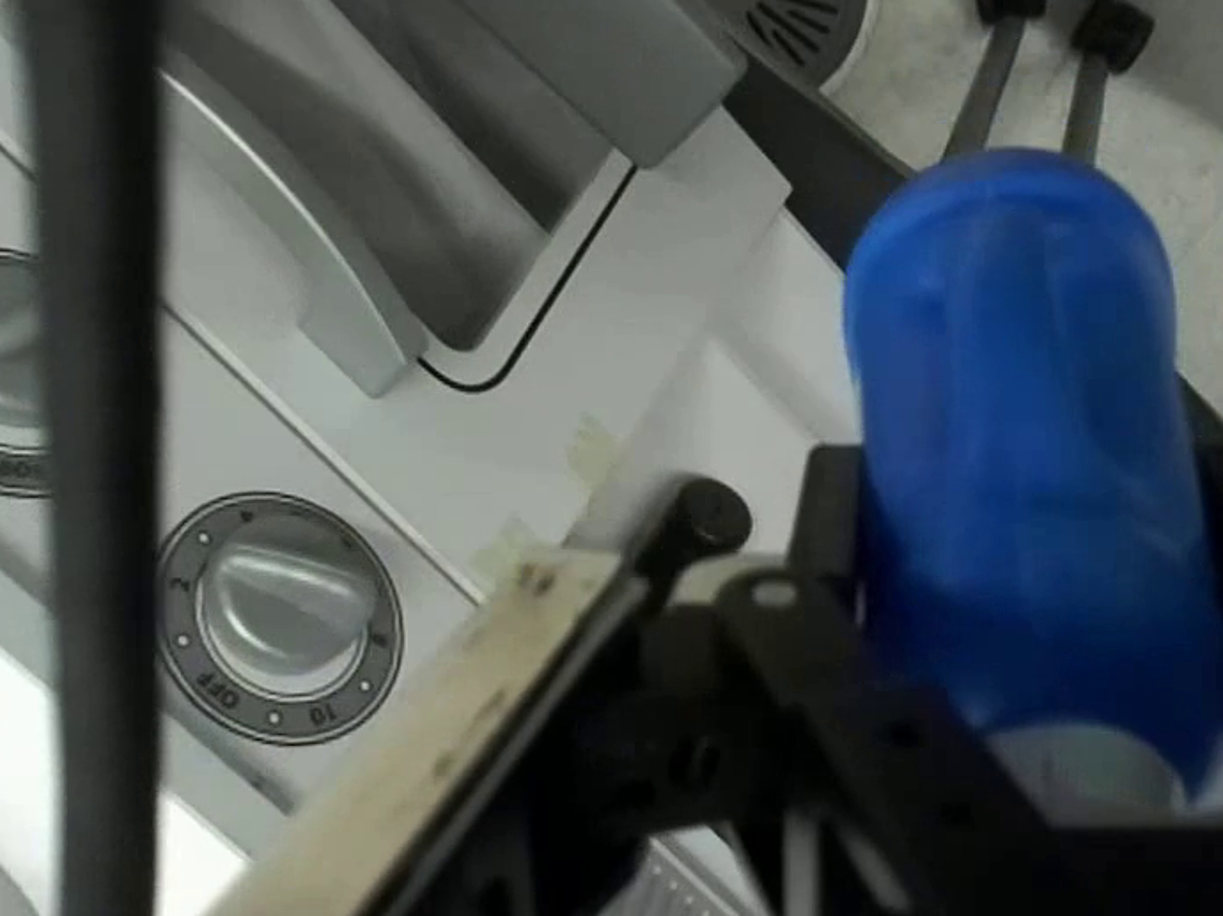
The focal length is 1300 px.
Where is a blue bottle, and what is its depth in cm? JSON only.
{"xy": [1037, 514], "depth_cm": 13.5}
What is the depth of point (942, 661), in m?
0.128
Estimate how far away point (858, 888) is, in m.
0.095
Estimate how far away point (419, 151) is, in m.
0.431
